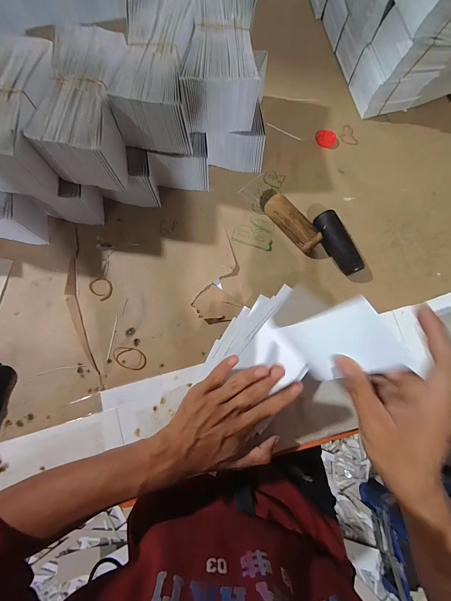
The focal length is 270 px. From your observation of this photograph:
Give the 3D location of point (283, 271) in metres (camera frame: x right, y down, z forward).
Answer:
(0.091, -0.046, 0.420)

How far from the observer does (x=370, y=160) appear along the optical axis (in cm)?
47.2

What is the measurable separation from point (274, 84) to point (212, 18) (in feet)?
0.630

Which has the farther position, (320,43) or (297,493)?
(320,43)

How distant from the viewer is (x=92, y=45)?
32.3 centimetres

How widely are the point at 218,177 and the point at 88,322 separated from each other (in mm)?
319

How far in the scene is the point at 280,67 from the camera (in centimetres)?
50.4

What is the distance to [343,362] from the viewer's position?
0.259 m

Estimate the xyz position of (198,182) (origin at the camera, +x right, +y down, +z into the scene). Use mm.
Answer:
(-45, -195, 441)

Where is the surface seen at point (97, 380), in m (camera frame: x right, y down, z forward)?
(-0.182, 0.113, 0.379)

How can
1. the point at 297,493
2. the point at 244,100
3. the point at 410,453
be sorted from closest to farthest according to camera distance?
1. the point at 410,453
2. the point at 244,100
3. the point at 297,493

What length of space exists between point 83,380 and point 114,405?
0.057m

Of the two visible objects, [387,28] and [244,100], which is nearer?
[244,100]

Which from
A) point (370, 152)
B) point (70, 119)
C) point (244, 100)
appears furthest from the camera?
point (370, 152)

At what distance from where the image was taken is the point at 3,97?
0.301m

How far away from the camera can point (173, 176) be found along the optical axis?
43.3 centimetres

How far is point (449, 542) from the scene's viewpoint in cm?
23.1

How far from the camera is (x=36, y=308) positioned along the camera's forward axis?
0.401m

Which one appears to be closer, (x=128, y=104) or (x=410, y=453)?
(x=410, y=453)

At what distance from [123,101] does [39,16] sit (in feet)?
1.373

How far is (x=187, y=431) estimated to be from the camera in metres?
0.315

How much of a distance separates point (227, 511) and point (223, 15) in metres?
0.653

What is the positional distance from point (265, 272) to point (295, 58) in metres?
0.442
